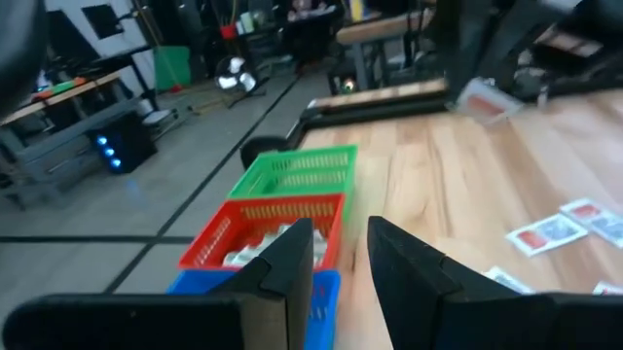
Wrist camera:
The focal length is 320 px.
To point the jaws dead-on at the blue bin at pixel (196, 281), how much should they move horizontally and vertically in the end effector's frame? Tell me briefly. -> Correction is 12.1 cm to the left and 13.7 cm down.
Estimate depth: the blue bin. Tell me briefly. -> I'd say 29.5 cm.
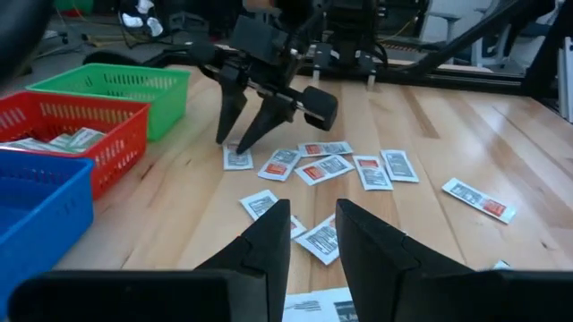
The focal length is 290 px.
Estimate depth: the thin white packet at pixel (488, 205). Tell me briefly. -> I'd say 28.2 cm.
